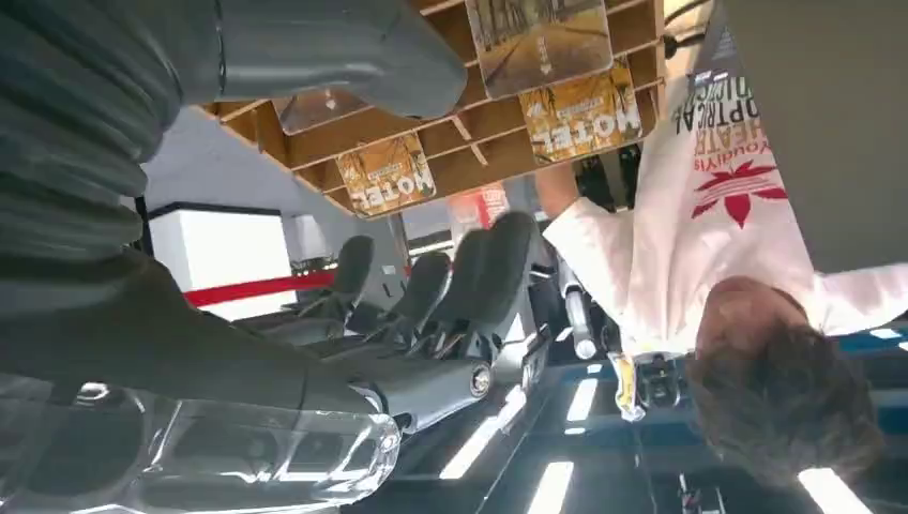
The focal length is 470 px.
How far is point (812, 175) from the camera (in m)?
0.297
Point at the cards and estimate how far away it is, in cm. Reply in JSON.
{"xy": [387, 177], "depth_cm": 27.2}
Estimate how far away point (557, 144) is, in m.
0.242
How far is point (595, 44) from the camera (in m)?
0.189
